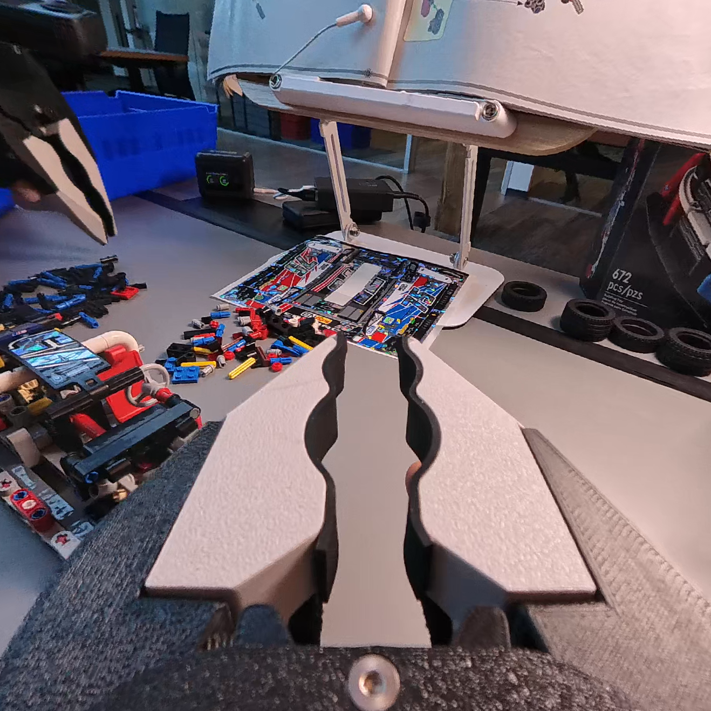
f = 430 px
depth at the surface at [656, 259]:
377 millimetres
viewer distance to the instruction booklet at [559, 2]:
290 millimetres
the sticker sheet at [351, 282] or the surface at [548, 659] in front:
the surface at [548, 659]
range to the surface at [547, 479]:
78 millimetres
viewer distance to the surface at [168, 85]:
3540 millimetres
